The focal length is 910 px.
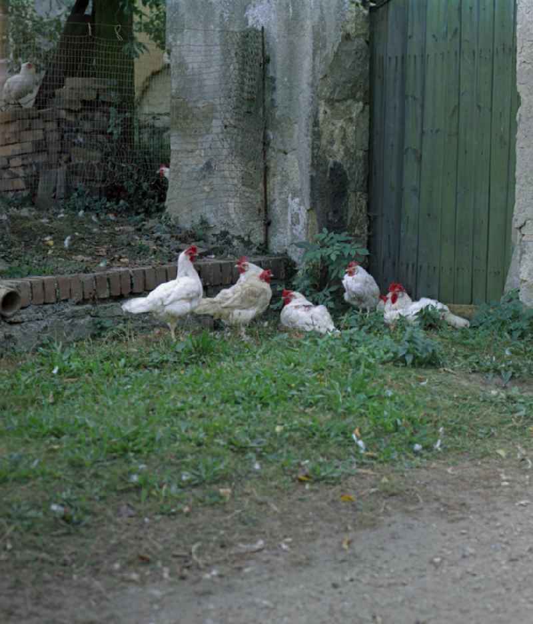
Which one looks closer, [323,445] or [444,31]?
[323,445]

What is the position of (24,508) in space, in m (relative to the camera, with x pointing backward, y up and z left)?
(-3.54, -0.77, 0.94)

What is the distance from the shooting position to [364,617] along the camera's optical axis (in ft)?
10.1

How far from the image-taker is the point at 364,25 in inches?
298

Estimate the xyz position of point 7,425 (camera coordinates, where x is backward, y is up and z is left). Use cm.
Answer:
(-445, -55, 127)

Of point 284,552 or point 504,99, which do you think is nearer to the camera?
point 284,552

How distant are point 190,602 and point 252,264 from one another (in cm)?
418

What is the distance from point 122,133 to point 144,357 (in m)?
4.57

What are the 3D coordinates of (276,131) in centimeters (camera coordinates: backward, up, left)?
(-796, 159, -8)

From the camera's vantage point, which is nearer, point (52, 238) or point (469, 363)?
point (469, 363)

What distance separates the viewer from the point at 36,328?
6.37 meters

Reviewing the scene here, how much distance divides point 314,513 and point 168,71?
29.9 ft

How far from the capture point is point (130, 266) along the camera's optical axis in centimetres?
725

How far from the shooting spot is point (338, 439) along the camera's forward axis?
4.48 metres

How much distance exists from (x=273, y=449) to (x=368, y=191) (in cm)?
397

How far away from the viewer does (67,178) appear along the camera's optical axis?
9.53m

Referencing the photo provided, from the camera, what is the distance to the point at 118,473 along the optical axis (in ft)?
12.8

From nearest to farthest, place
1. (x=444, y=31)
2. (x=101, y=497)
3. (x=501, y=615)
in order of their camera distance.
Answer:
1. (x=501, y=615)
2. (x=101, y=497)
3. (x=444, y=31)

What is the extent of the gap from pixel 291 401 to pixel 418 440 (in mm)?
736

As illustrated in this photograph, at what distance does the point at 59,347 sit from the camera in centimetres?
607

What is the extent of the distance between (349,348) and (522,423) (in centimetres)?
132

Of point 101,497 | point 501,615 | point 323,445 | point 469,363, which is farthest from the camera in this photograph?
point 469,363

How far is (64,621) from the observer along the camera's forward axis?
2957 millimetres
